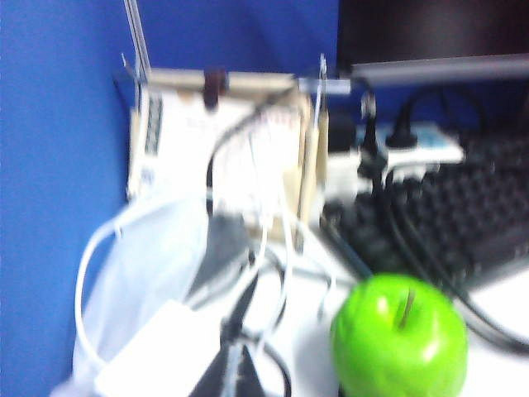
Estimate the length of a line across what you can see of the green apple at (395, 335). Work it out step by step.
Real size ≈ 7.4 cm
Edge pixels: (331, 335), (466, 335)
Apparent size = 466 - 331 = 135 px
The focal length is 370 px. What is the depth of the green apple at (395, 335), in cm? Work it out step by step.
Distance from the camera = focal length × real size / apparent size = 370 × 7.4 / 135 = 20.3 cm
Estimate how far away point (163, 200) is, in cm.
35.8
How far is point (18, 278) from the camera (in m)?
0.22
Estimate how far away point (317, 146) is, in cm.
39.0
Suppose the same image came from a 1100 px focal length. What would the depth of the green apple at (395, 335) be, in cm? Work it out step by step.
Distance from the camera = focal length × real size / apparent size = 1100 × 7.4 / 135 = 60.3 cm
